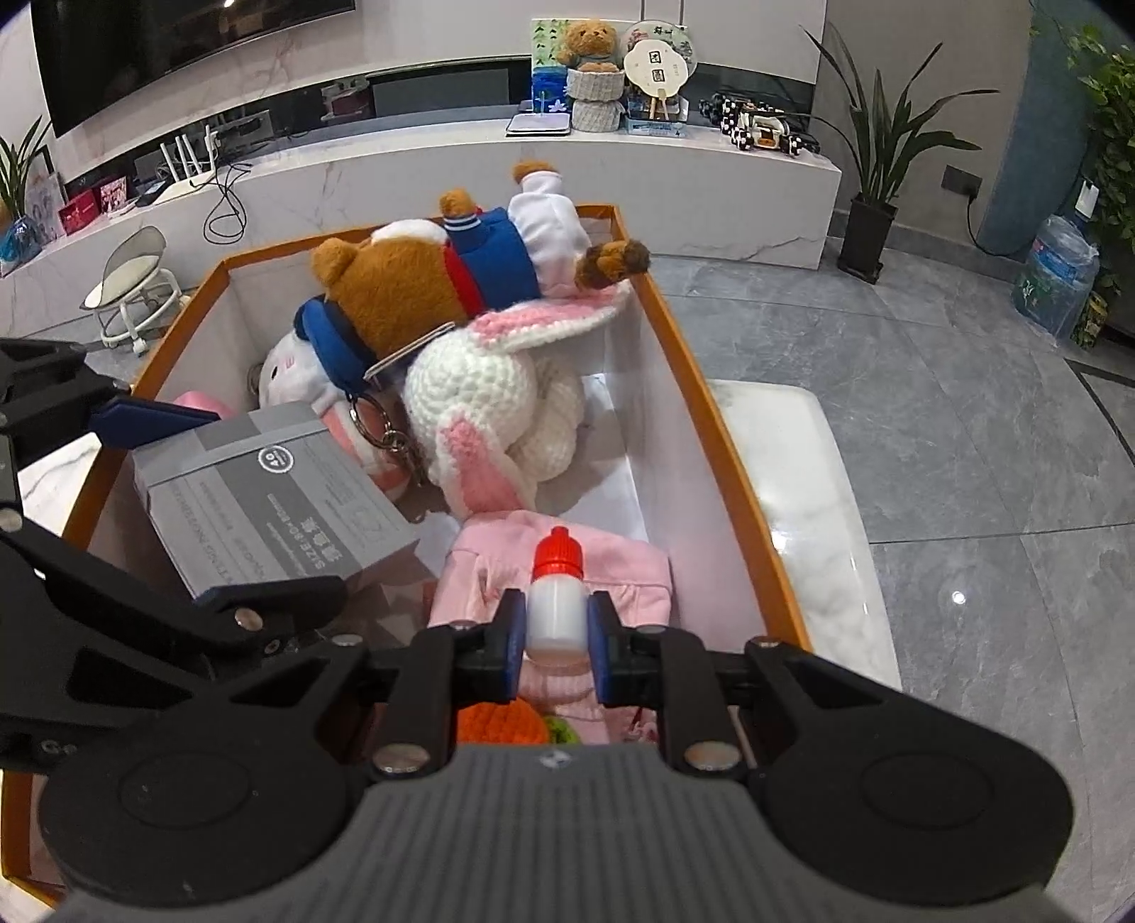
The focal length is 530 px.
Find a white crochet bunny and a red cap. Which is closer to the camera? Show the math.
White crochet bunny: at (494, 414), depth ≈ 18.2 cm
Red cap: at (557, 552), depth ≈ 14.9 cm
Depths: 14.9 < 18.2
Answer: red cap
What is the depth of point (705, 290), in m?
1.15
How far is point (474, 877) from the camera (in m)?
0.04
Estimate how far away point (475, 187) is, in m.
1.12
